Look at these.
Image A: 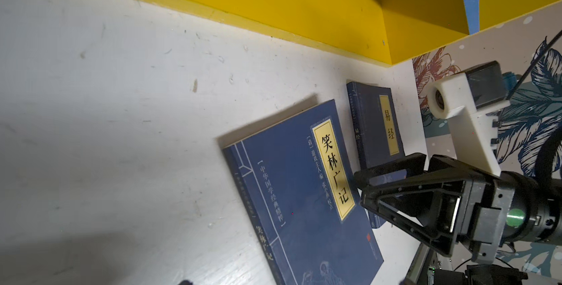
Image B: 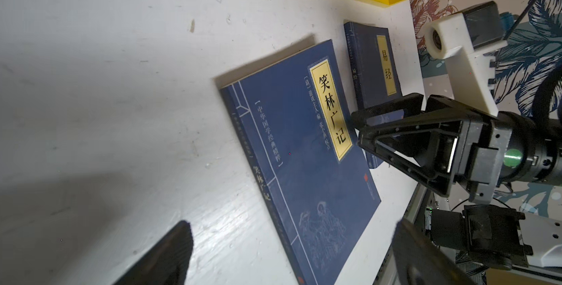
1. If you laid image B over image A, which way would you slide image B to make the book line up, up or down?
down
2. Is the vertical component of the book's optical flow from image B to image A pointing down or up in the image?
down
